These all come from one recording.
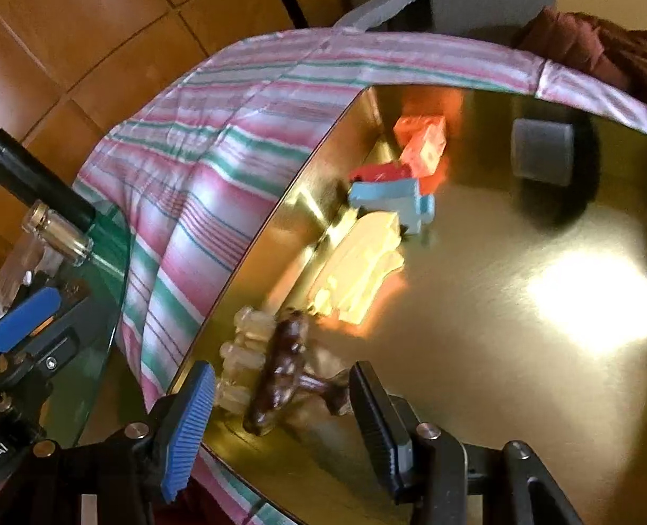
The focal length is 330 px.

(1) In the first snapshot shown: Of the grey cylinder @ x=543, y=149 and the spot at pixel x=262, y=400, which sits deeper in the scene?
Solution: Probably the grey cylinder @ x=543, y=149.
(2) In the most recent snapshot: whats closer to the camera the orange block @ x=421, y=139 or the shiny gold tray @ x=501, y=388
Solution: The shiny gold tray is in front.
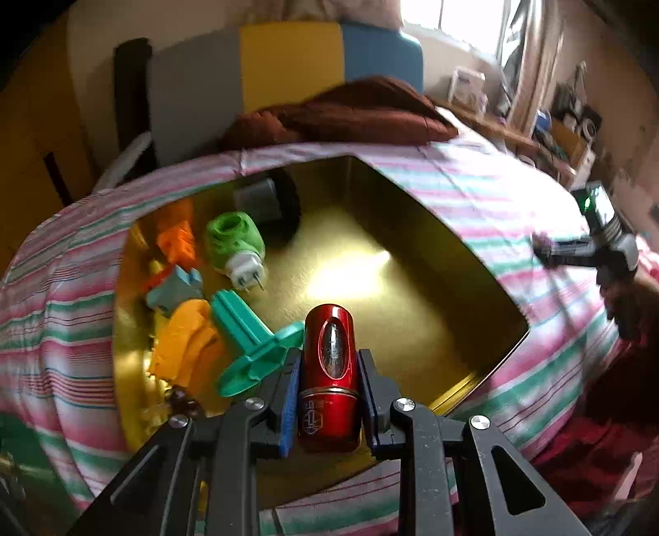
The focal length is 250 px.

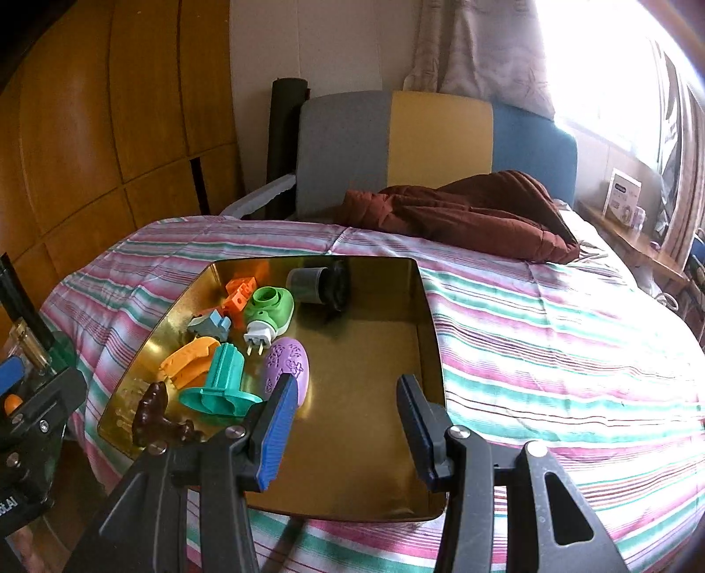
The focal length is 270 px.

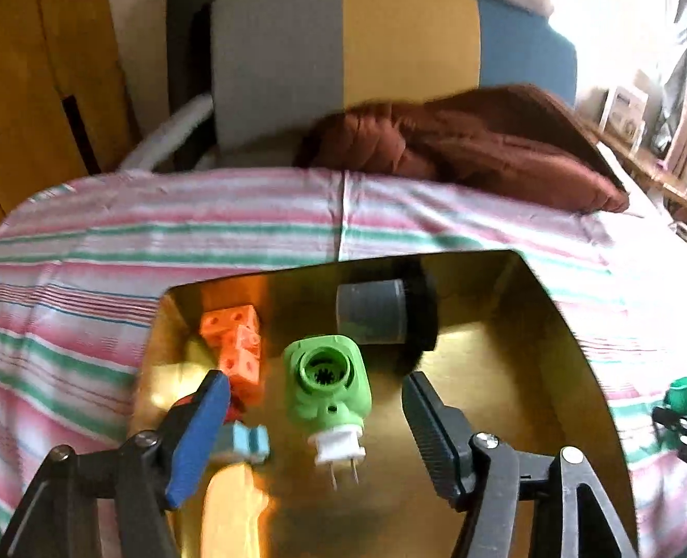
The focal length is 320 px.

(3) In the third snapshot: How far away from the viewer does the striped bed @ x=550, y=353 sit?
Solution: That's 10 inches.
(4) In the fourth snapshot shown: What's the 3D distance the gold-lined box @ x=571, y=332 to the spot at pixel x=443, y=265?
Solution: Estimated: 4 inches.
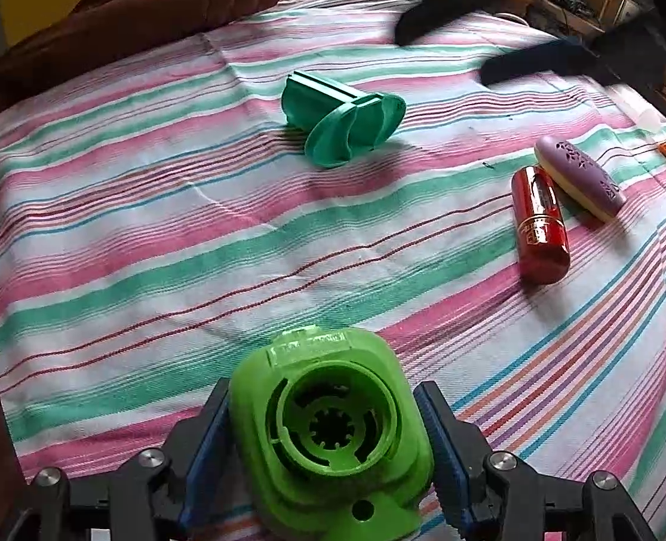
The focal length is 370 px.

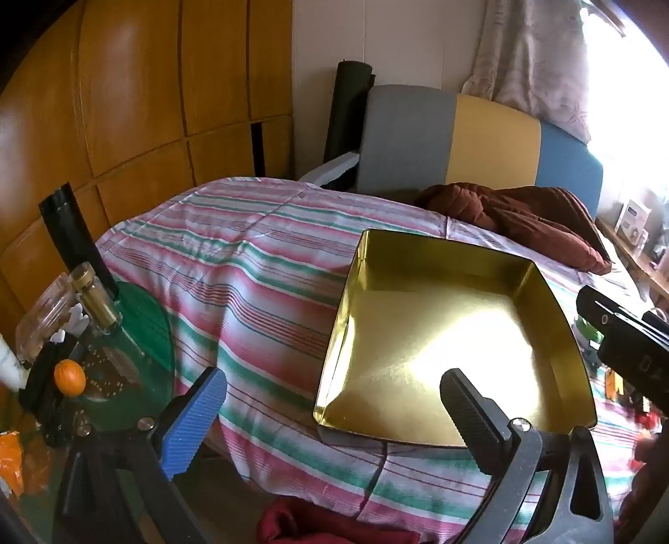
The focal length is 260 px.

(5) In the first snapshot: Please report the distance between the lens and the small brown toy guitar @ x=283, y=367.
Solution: 5 inches from the camera.
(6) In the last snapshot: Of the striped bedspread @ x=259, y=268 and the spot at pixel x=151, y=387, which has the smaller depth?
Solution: The spot at pixel x=151, y=387 is nearer.
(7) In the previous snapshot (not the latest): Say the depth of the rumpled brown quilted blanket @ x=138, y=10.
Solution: Roughly 10 inches from the viewpoint.
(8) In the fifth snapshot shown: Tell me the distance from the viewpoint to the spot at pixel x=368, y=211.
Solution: It's roughly 7 inches from the lens.
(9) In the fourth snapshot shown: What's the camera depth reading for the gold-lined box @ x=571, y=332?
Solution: About 7 inches from the camera.
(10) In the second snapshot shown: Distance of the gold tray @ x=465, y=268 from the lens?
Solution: Close to 8 inches.
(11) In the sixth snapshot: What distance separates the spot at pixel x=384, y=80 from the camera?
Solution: 37 inches, roughly.
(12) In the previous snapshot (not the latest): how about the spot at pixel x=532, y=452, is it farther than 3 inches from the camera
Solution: yes
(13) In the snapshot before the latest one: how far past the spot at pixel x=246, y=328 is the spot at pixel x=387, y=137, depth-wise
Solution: The gap is 3 inches.
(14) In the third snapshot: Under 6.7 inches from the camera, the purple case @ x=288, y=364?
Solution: no
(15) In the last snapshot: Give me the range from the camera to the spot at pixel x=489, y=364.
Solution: 9 inches.
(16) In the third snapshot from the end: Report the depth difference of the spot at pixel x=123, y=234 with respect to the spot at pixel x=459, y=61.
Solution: -14 inches.
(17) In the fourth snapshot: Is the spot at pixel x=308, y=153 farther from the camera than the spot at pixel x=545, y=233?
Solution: yes
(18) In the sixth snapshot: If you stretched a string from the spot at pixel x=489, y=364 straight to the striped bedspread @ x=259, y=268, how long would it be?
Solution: About 13 inches, straight-line.
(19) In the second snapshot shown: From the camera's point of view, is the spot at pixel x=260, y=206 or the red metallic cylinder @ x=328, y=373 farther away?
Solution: The spot at pixel x=260, y=206 is more distant.
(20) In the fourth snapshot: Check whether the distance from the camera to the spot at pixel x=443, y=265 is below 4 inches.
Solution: no
